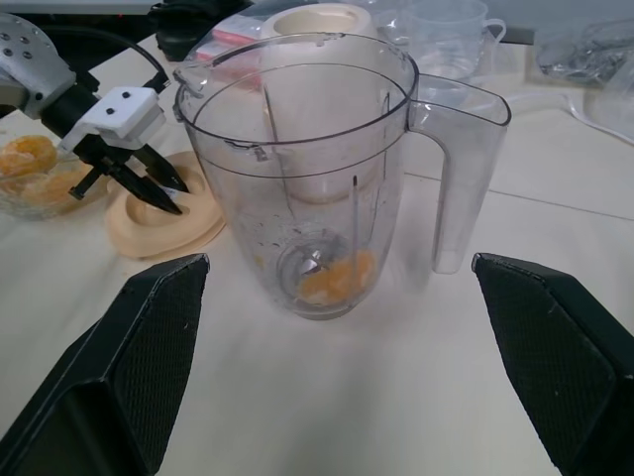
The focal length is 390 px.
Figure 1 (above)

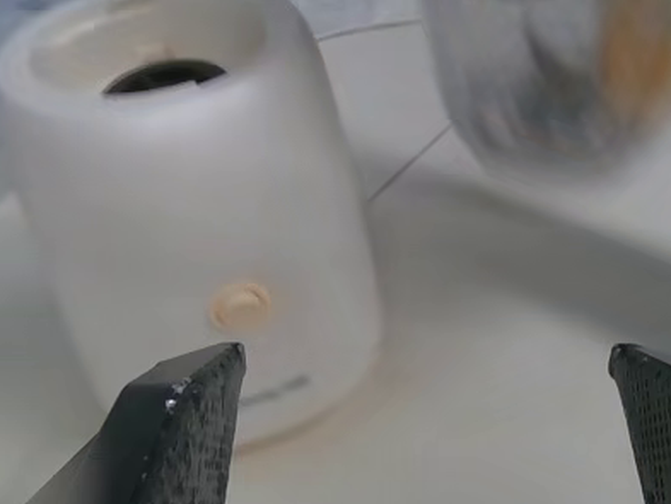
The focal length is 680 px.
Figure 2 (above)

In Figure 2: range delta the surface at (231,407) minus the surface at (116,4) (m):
-0.17
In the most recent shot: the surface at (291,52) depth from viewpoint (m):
0.23
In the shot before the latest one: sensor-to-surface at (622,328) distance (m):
0.06
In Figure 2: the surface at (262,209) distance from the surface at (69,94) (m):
0.07
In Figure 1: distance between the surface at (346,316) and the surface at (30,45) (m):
0.32
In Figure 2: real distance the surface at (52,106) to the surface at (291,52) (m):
0.08
